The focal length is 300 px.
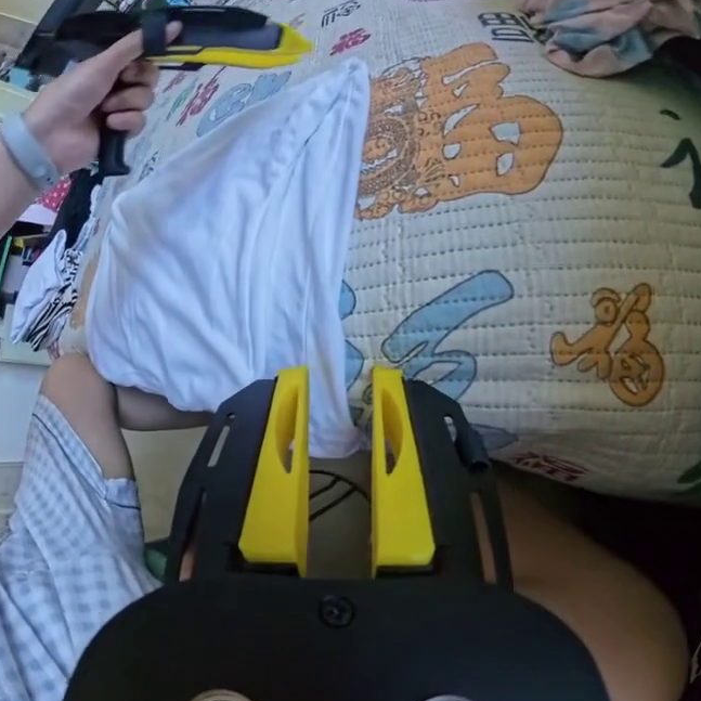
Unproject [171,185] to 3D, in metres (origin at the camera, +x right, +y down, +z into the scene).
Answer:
(-0.211, -0.201, 0.301)

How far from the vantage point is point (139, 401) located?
0.46m

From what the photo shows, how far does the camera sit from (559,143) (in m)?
0.12

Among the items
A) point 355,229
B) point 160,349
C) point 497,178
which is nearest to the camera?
point 497,178

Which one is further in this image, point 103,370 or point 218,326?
point 103,370

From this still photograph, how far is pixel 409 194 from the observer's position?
15.6 centimetres

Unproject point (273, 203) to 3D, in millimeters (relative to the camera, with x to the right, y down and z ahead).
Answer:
(-54, -106, 202)

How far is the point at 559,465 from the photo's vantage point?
4.92 inches

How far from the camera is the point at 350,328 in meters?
0.16

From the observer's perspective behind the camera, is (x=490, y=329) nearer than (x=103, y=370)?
Yes

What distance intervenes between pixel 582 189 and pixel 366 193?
11.8 centimetres

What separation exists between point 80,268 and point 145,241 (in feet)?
1.35

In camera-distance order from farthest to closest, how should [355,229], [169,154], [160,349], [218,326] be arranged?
[169,154] → [160,349] → [218,326] → [355,229]

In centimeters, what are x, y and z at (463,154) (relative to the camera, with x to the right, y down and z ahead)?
(6.2, -10.9, 14.4)

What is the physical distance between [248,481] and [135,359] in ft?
1.08

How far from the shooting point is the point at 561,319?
0.364 ft

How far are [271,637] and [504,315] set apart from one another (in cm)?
13.4

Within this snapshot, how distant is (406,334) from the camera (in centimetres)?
14.4

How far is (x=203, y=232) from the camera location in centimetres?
24.3

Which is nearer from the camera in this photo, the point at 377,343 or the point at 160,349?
the point at 377,343

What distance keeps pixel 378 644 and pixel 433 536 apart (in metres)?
0.03

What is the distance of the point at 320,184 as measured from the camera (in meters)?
0.18

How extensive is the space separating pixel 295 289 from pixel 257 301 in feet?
0.11
